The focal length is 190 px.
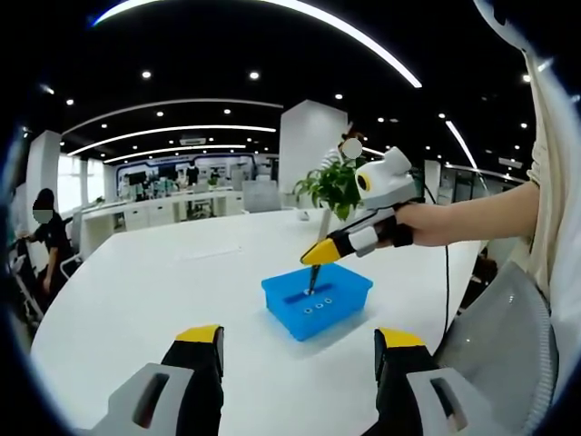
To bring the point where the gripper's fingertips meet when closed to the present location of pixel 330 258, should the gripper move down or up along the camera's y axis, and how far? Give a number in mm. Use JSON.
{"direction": "up", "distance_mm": 31}

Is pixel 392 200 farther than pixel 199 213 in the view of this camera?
No

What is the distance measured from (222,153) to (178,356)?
18.273ft

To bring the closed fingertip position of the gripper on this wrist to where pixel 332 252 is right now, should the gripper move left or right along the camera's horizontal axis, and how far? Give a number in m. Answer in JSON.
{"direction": "right", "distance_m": 0.035}

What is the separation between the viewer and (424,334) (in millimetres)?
246

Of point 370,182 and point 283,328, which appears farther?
point 283,328

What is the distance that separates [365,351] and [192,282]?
0.386 meters

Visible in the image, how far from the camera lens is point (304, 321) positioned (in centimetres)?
24.1

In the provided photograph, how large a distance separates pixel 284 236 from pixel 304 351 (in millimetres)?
542

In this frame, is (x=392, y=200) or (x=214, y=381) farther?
(x=392, y=200)

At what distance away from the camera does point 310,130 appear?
9.700 feet

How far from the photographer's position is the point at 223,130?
4.372m

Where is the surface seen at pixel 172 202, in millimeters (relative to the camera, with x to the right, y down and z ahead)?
(-1716, -459, 2098)

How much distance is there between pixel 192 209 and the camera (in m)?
4.171

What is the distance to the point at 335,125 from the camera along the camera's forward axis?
124.22 inches

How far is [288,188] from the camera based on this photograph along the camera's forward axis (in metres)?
3.591

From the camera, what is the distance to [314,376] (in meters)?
0.196

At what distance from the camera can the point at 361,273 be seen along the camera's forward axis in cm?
47.1

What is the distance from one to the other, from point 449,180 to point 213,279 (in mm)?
6278

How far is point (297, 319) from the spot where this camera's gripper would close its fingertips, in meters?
0.138

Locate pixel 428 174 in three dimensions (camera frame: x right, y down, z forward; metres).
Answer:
(3.914, -1.908, 4.762)

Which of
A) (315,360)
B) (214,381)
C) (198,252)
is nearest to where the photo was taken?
(214,381)

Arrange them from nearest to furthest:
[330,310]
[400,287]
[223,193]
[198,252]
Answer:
[330,310]
[400,287]
[198,252]
[223,193]

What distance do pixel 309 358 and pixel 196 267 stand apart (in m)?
0.390

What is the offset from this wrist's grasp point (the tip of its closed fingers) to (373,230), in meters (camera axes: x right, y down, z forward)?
(0.082, -0.066, 0.101)

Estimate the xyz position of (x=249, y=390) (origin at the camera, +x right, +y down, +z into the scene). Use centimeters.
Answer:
(-6.2, 18.3, 16.8)

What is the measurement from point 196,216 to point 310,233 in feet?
14.130
